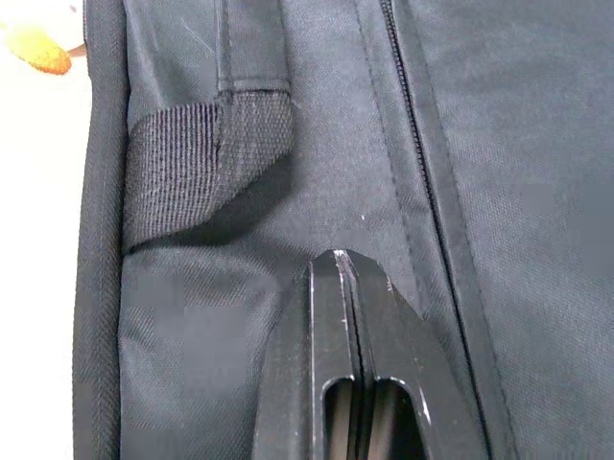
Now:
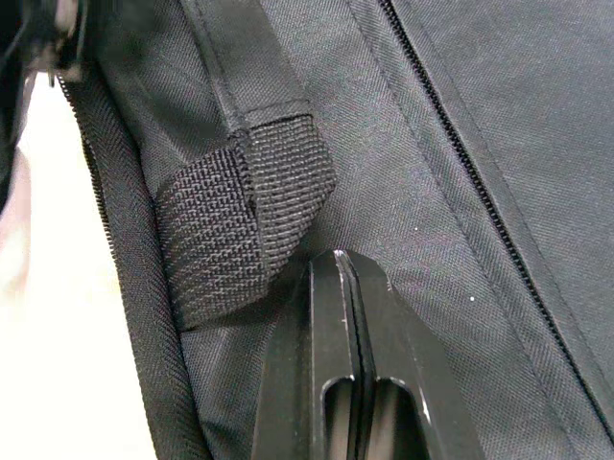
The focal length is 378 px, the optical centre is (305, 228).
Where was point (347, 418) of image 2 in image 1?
on the gripper
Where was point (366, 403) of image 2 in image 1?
on the gripper
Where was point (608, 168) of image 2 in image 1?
out of view
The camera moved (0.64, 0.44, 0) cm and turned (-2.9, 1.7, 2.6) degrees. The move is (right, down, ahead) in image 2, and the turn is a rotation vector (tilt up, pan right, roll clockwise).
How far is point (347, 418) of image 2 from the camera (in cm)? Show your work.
Same point in image 1: it moves with the camera, so can't triangulate
Depth by eye ≈ 6.2 cm
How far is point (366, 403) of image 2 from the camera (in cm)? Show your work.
Same point in image 1: it moves with the camera, so can't triangulate
Depth by eye ≈ 6.3 cm
